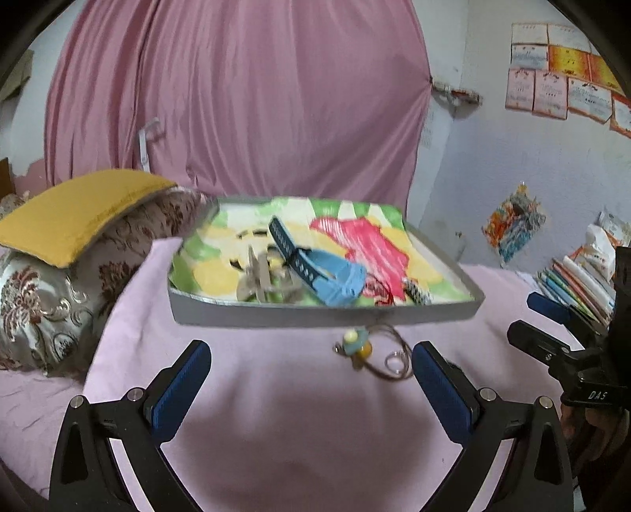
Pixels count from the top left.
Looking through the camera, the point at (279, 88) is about 923 mm away.
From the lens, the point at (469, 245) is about 1124 mm away.
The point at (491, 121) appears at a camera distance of 849 mm.
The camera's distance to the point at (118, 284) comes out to 396 mm.
